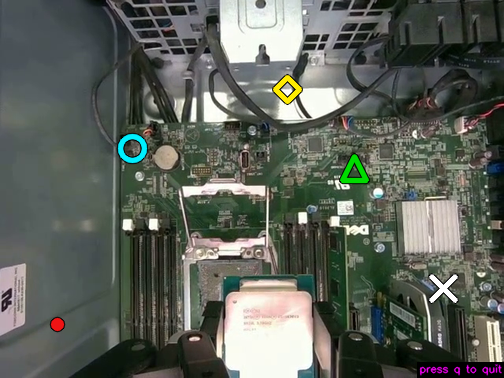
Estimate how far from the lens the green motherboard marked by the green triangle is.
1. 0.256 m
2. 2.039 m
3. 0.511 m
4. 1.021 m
1.

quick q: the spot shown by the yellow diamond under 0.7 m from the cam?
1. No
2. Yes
2.

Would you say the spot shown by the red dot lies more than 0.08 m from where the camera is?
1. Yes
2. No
1.

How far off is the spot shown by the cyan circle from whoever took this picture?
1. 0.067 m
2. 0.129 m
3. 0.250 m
3.

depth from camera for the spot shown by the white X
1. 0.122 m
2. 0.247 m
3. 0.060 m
2.

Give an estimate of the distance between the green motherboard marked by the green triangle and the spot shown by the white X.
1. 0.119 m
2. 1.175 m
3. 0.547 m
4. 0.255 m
1.

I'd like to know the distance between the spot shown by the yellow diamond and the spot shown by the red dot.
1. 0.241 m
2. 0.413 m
1.

